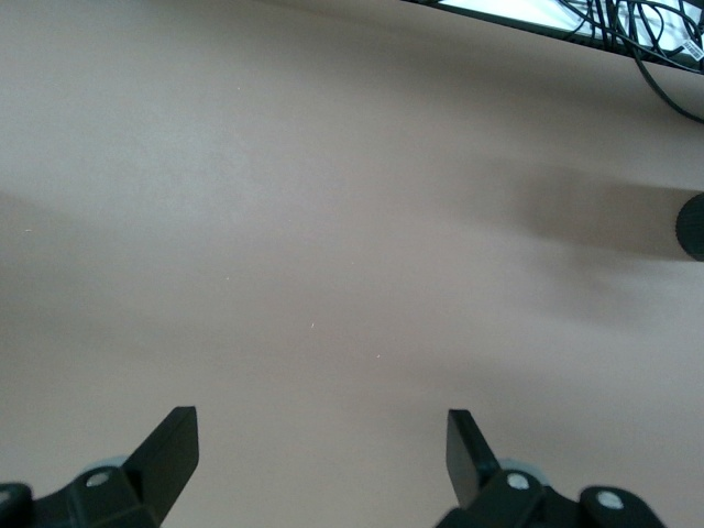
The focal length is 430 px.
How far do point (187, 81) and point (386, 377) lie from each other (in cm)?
47.7

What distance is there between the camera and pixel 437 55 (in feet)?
1.842

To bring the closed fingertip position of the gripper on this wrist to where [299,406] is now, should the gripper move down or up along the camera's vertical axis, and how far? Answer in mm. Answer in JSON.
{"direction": "down", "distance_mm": 131}

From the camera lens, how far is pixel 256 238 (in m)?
0.569

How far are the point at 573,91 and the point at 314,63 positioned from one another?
347 mm

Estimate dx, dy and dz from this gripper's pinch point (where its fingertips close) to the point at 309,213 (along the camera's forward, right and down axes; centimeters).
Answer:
(40.4, -4.9, -12.9)

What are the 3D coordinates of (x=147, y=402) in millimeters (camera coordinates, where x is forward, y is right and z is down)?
(577, -282, 186)

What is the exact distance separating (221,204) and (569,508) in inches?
21.23

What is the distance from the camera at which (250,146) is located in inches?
22.27

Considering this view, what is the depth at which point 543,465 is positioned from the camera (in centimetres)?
57.7

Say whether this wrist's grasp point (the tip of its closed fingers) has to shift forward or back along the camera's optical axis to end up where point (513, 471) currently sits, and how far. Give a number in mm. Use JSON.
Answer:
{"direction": "back", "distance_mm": 54}

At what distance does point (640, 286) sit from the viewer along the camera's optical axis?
1.868 ft

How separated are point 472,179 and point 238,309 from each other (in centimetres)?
35.8

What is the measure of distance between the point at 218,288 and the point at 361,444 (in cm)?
28.7

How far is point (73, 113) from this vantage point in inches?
22.25

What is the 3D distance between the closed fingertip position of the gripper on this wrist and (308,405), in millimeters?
435

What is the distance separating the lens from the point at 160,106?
0.565m

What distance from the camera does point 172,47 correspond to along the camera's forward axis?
0.562 metres

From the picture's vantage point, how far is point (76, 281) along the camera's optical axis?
0.572 meters

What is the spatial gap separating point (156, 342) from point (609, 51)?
0.722m

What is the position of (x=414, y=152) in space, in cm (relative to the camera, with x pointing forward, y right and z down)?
(56.5, 7.9, -15.1)

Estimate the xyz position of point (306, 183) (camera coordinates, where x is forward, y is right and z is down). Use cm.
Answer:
(56.7, -6.4, -11.0)
